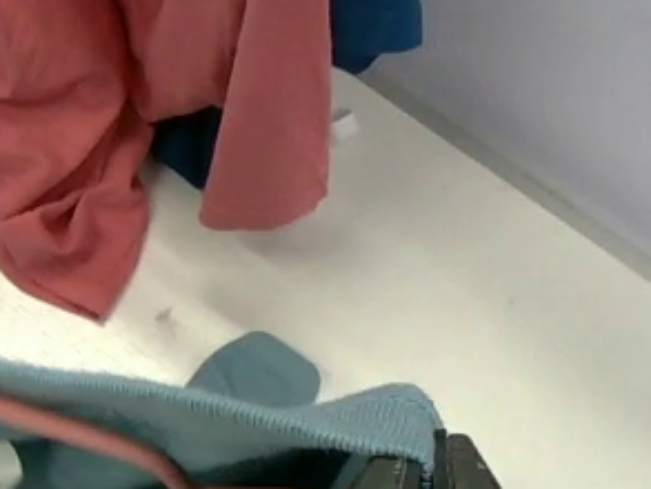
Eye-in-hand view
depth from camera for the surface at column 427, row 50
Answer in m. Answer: 0.695 m
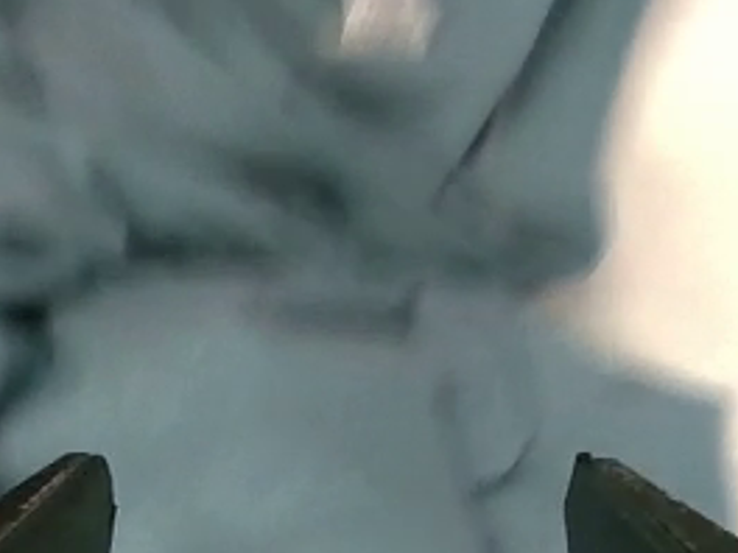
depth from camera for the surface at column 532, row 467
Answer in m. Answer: 0.223 m
